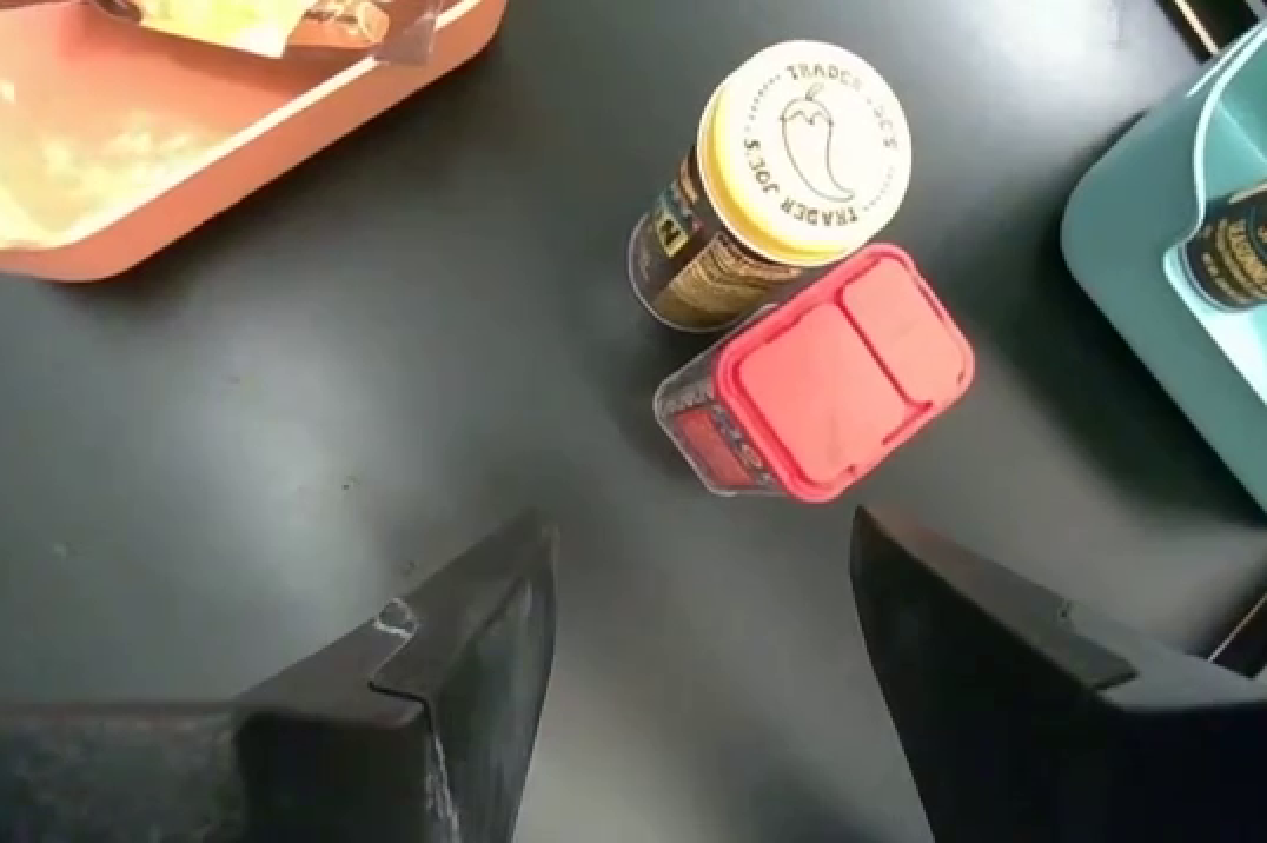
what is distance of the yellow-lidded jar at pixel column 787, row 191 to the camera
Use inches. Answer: ~7 inches
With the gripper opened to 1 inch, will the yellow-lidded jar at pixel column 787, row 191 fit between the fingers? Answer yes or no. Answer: no
